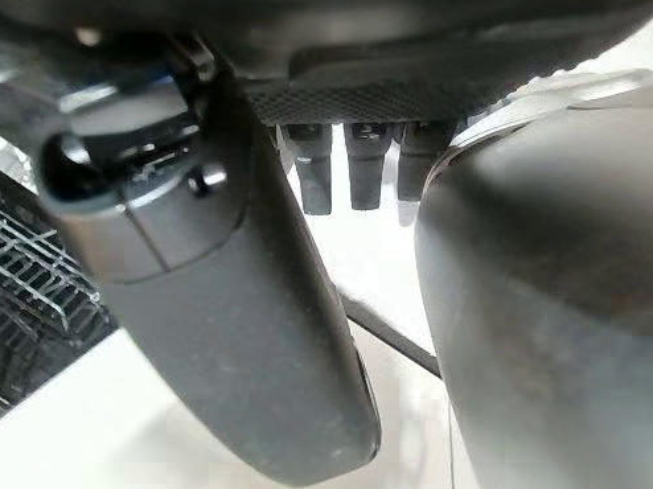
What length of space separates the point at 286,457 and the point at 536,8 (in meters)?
0.08

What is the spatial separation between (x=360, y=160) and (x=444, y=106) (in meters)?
0.06

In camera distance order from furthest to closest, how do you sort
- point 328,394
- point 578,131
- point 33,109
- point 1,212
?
point 1,212 → point 578,131 → point 328,394 → point 33,109

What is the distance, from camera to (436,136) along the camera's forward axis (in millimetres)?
113

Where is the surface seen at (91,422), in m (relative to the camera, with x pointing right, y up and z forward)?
(-0.210, -0.159, 0.349)

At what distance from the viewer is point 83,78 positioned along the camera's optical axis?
47mm

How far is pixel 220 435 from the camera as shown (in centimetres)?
6.9

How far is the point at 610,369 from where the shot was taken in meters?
0.07

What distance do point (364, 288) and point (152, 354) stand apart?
0.67 m

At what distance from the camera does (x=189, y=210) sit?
4.9 centimetres

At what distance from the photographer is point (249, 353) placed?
6.0 centimetres

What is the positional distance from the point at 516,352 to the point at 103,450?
0.38m

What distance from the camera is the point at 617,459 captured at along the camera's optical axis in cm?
6.0

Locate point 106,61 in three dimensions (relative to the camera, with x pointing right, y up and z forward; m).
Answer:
(-0.024, 0.020, 0.047)

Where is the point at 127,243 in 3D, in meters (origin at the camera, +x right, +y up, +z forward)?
(-0.024, 0.000, 0.049)

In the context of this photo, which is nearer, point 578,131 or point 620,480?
point 620,480

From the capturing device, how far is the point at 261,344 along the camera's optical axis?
6.0 cm

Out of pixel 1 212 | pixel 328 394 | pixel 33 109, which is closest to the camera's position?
pixel 33 109

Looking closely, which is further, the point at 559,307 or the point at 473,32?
the point at 559,307

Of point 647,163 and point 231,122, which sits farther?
point 647,163

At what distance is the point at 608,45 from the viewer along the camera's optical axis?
57 mm

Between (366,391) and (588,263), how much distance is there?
0.165 feet
